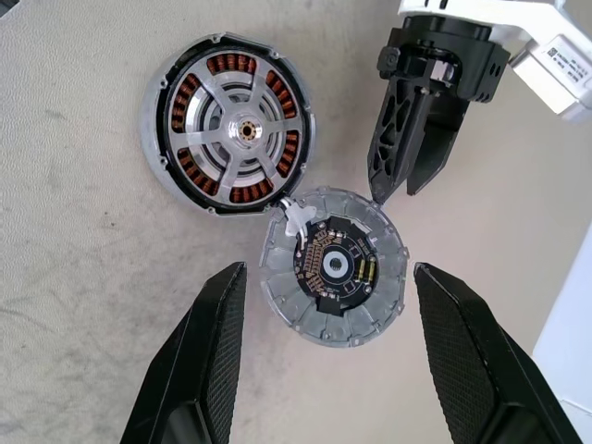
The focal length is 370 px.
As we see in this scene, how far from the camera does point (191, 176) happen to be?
0.602 ft

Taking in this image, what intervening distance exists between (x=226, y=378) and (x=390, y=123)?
0.588 feet

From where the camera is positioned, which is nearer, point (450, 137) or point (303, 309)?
point (303, 309)

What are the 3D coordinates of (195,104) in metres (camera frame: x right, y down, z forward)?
(-0.047, -0.056, 0.177)

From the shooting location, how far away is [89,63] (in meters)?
0.179

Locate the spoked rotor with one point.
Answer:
[236, 129]

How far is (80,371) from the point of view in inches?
7.75

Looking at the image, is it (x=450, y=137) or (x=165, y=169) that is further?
(x=450, y=137)

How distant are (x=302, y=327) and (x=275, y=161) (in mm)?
90

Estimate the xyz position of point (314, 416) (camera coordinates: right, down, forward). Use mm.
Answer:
(20, 171, 309)

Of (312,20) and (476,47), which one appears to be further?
(312,20)

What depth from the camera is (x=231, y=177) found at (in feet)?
0.624

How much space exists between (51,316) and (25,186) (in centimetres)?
6.8

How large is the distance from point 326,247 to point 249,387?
0.155 m

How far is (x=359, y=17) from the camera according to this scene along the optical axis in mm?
278

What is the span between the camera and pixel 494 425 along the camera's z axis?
66 mm

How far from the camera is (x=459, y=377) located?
0.078 meters

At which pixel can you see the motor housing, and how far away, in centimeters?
(155, 139), 17.4 centimeters

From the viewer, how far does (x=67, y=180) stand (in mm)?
181
